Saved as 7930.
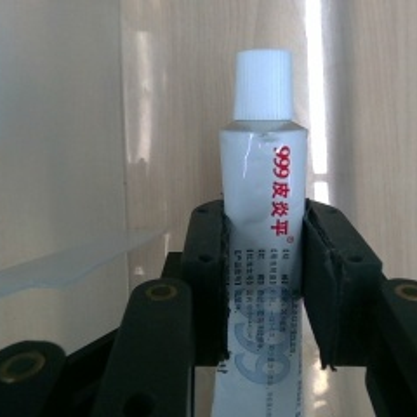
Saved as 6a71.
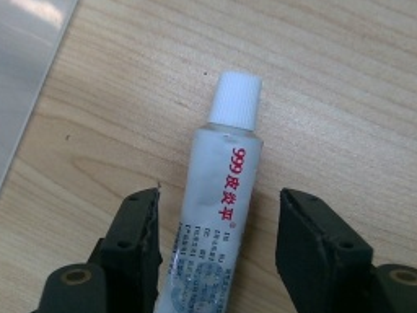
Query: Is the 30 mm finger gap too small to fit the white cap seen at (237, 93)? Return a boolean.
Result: false
